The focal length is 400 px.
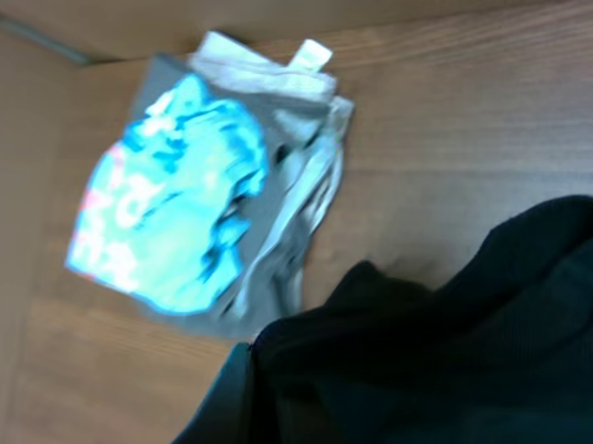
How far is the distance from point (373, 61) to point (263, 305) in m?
0.290

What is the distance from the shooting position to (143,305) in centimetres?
43.5

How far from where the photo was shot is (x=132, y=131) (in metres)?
0.418

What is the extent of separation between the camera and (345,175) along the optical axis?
0.438 m

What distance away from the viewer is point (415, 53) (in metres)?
0.432

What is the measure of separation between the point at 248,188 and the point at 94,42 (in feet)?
1.177

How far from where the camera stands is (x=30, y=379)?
560 millimetres

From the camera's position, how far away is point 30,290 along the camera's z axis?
0.590 meters

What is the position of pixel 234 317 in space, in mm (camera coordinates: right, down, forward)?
(-62, 95, 393)

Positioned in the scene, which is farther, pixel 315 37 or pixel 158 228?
pixel 315 37

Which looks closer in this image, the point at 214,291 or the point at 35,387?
the point at 214,291

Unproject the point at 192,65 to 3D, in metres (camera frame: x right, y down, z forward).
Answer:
(-0.124, -0.185, 0.466)

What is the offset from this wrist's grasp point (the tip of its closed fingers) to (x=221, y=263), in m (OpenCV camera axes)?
(-0.063, 0.005, 0.280)

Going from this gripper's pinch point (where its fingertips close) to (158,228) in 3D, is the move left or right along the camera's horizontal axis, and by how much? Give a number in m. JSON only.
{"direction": "left", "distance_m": 0.125}

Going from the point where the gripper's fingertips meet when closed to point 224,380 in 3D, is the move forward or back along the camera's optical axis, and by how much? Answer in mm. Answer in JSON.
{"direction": "back", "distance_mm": 22}

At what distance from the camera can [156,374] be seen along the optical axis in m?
0.483

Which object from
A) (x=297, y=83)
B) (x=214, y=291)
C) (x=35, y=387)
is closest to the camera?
(x=214, y=291)

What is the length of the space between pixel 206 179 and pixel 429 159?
220 mm

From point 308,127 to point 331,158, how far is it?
0.037m

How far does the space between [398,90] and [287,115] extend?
0.127 m

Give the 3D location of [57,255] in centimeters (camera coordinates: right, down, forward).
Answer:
(-36.3, 5.1, 58.0)

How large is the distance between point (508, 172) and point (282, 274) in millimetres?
228

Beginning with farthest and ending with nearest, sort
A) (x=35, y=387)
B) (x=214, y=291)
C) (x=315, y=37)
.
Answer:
1. (x=35, y=387)
2. (x=315, y=37)
3. (x=214, y=291)

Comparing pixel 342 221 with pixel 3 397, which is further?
pixel 3 397

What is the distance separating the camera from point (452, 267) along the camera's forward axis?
387mm

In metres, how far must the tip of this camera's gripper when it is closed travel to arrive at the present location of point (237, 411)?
0.033

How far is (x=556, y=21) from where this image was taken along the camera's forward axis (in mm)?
389
